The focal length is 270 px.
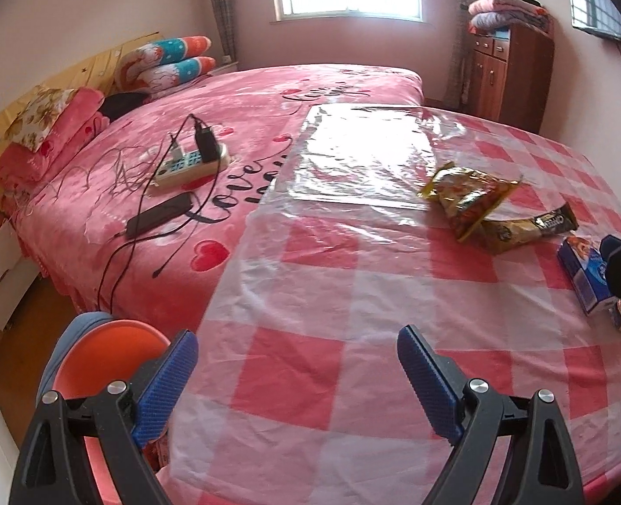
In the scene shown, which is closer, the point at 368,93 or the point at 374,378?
the point at 374,378

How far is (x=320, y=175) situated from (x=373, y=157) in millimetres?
75

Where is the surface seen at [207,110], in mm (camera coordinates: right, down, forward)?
(-387, -544, 873)

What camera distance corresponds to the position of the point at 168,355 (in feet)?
0.283

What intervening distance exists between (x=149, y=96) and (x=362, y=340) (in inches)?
77.47

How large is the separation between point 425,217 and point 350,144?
0.164 meters

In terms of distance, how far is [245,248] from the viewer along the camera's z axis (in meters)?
0.221

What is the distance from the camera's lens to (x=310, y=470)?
0.105 meters

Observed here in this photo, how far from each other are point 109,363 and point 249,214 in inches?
11.70

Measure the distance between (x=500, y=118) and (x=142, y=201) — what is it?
5.820 ft

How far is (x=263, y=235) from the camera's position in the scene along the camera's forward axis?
22.7cm

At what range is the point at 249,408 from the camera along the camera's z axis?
130 mm

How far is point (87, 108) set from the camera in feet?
3.032

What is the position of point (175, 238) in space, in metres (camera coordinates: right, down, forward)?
(-0.205, -0.023, 0.374)

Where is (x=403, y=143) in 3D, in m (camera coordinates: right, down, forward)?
(0.126, -0.146, 0.328)

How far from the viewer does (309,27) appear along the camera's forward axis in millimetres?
1948

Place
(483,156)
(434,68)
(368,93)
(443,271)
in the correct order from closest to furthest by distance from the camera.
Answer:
(443,271) → (483,156) → (368,93) → (434,68)

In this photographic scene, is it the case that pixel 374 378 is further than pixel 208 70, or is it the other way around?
pixel 208 70

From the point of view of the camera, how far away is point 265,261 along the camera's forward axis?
0.205 meters

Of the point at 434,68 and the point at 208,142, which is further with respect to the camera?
the point at 434,68

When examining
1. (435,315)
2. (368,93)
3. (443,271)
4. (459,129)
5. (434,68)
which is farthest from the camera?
(434,68)

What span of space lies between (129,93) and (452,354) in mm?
2063

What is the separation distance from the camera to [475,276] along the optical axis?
17.7 centimetres
